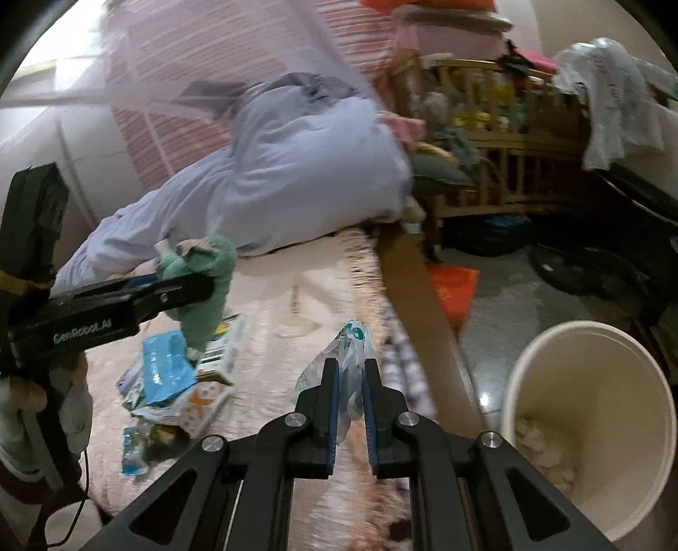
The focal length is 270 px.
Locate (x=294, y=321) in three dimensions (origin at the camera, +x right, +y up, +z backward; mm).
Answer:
(-58, -60, -346)

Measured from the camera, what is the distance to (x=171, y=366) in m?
0.30

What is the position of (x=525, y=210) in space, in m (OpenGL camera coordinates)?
(0.792, 0.295, -0.923)

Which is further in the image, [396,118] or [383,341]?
[396,118]

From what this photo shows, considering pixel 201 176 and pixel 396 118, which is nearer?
pixel 396 118

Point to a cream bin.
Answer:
(598,426)

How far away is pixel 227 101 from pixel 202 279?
580mm

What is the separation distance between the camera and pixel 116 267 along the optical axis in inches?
26.64

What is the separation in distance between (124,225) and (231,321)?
0.70 m

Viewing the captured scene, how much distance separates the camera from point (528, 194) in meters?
0.89

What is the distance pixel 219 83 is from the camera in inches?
19.04

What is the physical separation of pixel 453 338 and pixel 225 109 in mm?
672

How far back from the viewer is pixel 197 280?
0.504 feet

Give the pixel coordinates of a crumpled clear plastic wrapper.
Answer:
(348, 365)

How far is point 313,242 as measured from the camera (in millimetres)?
449

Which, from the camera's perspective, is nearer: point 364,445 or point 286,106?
point 364,445

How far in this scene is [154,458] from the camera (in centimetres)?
20.3

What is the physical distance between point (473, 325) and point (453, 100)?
2.565 feet

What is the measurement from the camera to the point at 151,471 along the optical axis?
19.3 cm
